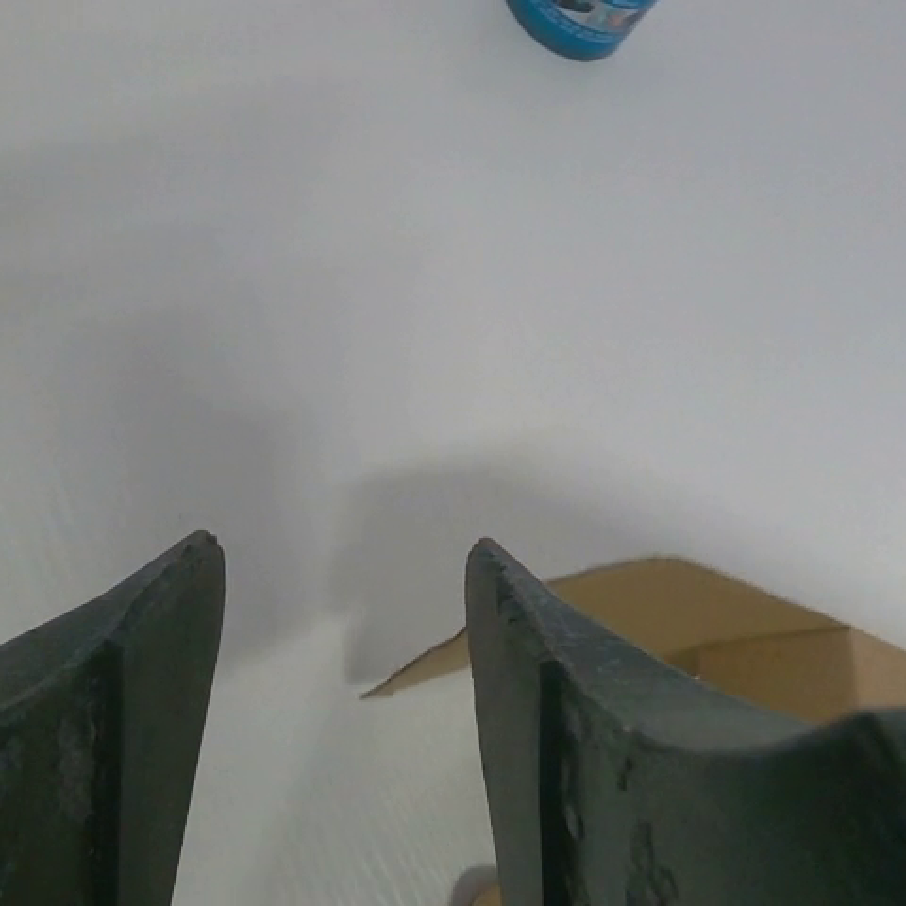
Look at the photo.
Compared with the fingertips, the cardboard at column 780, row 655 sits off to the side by 14 centimeters right.
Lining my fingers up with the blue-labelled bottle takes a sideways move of 9 centimeters right.
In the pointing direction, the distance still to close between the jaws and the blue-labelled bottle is 27 centimeters.
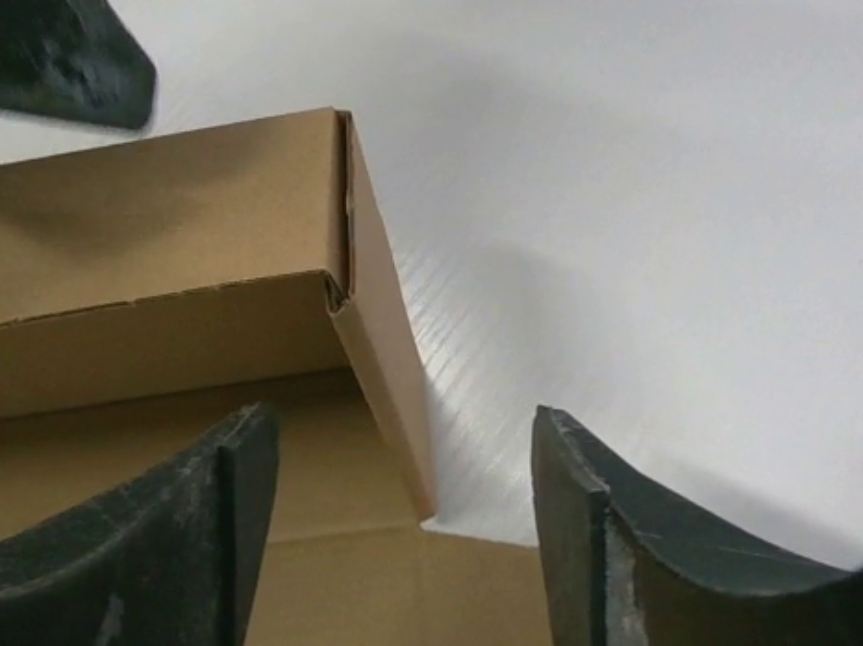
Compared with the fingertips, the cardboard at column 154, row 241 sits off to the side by 4 centimeters left.
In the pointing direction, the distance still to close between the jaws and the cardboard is 2 centimeters.
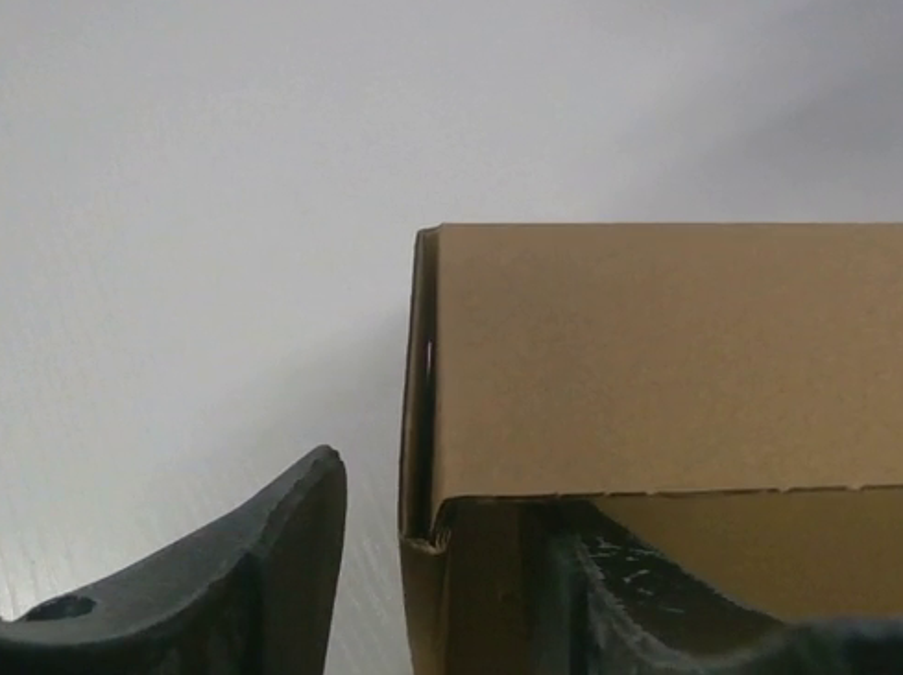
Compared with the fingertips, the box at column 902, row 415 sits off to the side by 6 centimeters right.
